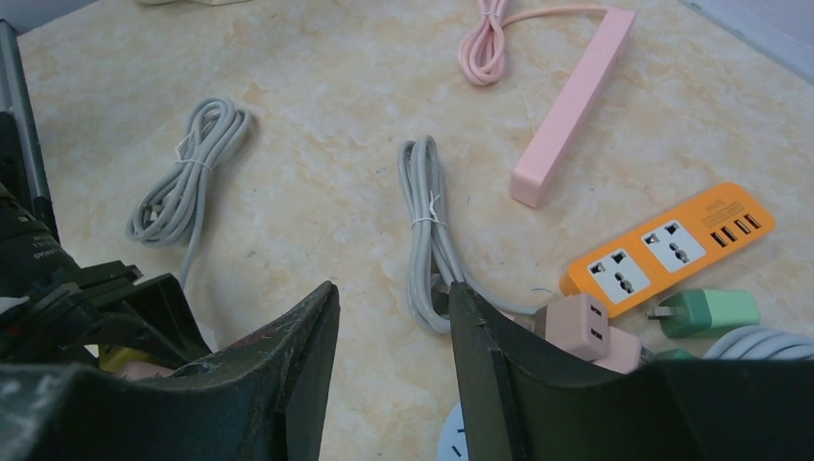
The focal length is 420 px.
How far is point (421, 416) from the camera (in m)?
0.305
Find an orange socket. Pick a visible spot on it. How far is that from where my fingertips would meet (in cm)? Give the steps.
Where the fingertips would meet: at (396, 291), depth ≈ 14.9 cm
Orange socket: at (719, 221), depth ≈ 31.2 cm
Ahead = object depth - fingertip depth = 31.2 - 14.9 = 16.3 cm
Right of the fingertips ≈ 24.1 cm
Down from the fingertips ≈ -3.0 cm
Distance = √(ahead² + right² + down²) = √(16.3² + 24.1² + (-3.0)²) = 29.2 cm
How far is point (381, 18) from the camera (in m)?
0.503
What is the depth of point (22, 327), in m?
0.187
